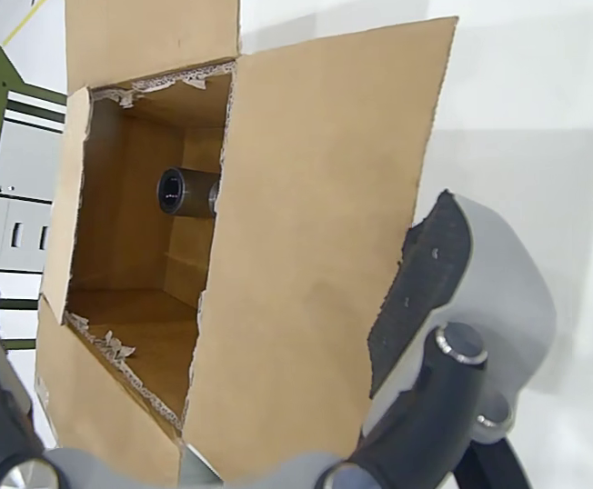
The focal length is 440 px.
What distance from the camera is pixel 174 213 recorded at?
1.402ft

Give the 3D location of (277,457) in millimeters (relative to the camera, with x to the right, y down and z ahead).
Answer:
(-10, 94, 202)

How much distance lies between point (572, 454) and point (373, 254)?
198 mm

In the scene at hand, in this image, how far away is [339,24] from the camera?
0.392 meters

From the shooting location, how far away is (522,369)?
0.083 meters

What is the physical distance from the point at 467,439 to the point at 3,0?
6.140 metres

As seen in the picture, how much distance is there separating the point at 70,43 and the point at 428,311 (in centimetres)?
47.2

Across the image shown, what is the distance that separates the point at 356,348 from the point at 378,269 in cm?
3.2

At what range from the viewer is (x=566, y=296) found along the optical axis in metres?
0.281

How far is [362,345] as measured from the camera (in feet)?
0.571

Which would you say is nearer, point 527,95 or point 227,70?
point 227,70

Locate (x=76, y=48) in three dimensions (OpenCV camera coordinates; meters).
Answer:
(-0.226, -0.201, 0.395)

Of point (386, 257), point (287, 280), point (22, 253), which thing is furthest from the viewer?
point (22, 253)

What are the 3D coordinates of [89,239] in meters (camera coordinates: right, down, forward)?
(-0.246, -0.003, 0.479)

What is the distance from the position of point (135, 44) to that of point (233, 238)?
19.5cm

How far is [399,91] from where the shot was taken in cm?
16.9

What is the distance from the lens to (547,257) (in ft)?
0.944

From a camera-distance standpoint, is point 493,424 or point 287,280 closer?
point 493,424

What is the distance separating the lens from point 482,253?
0.089 m

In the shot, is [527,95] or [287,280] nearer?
[287,280]

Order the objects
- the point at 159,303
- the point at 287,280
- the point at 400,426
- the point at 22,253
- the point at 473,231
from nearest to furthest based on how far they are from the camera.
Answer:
the point at 400,426
the point at 473,231
the point at 287,280
the point at 159,303
the point at 22,253

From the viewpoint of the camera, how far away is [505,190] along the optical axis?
0.997 ft

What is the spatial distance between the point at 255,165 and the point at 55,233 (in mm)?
315
